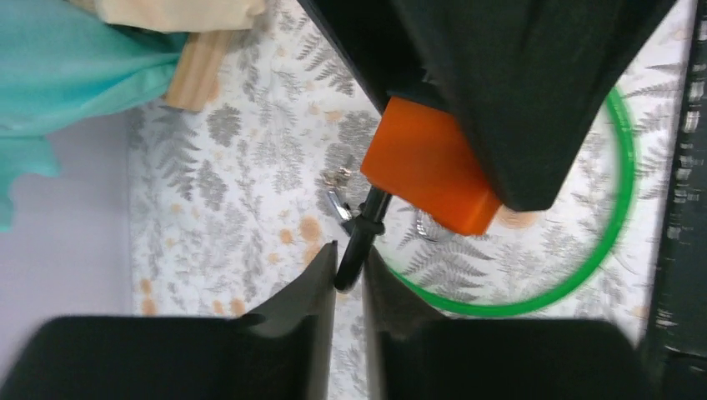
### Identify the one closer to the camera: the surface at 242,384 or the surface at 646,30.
the surface at 242,384

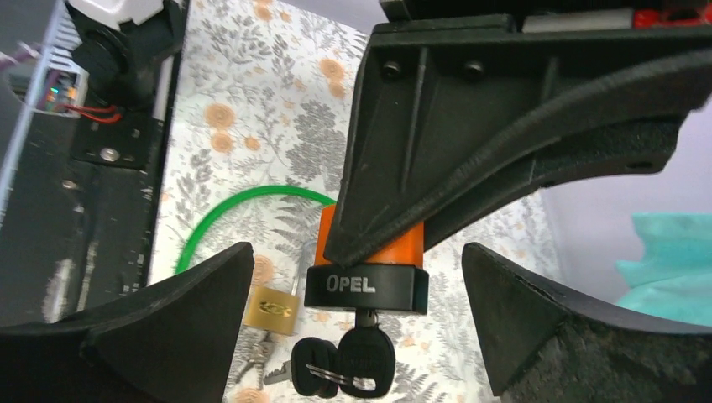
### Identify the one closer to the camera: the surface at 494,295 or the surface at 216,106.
the surface at 494,295

